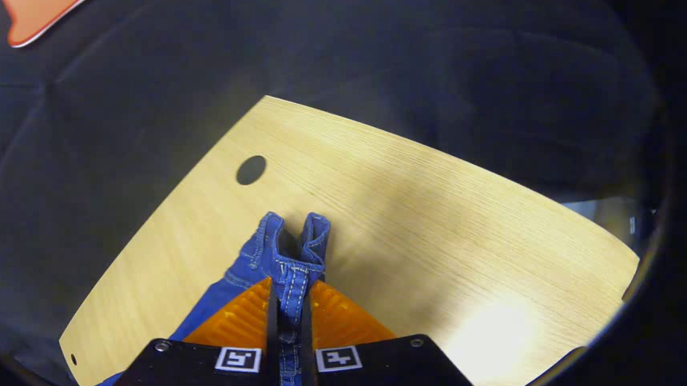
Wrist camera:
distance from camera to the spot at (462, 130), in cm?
57.7 centimeters or so.
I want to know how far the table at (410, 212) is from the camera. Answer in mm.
Maybe 241 millimeters.
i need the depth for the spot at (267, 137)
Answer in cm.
39.0 centimeters.
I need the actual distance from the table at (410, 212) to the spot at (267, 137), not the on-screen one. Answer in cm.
Roughly 26.7 centimeters in a straight line.
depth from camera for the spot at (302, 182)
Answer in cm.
About 30.8 centimeters.
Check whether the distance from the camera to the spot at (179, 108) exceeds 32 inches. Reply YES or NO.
NO
